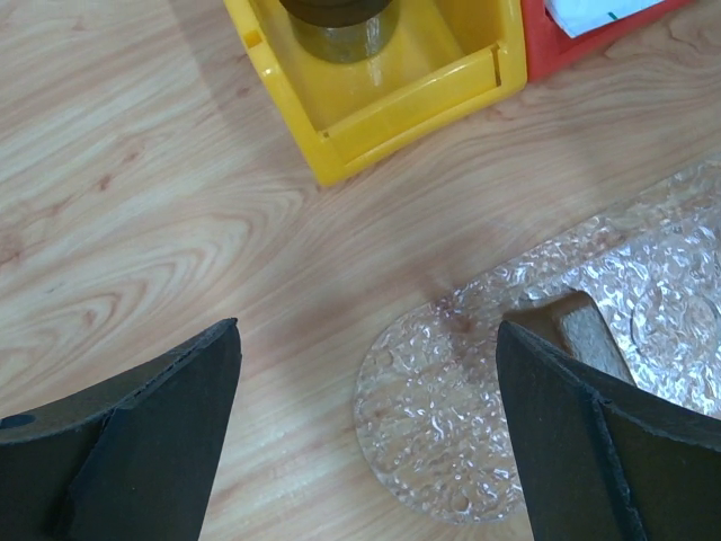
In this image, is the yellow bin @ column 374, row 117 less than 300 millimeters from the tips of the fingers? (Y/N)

Y

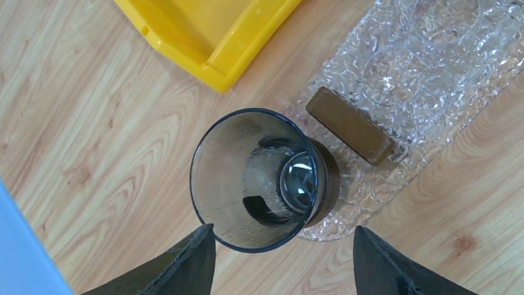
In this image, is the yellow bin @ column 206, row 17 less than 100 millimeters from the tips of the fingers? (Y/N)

N

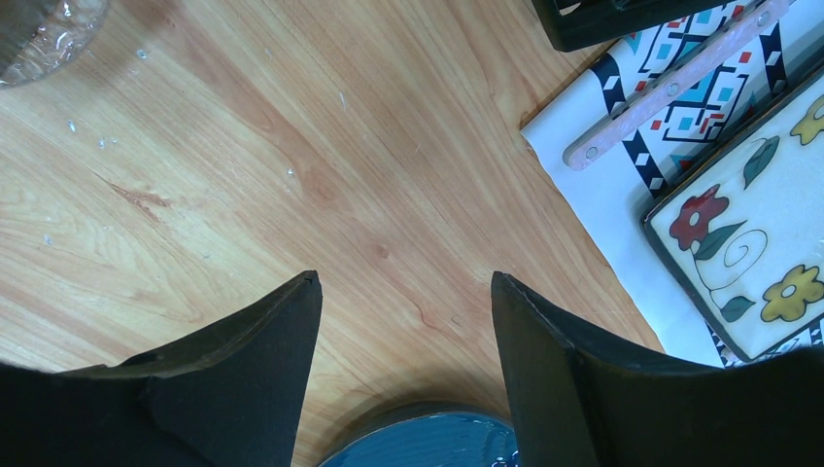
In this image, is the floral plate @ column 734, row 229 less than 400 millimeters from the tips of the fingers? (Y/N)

Y

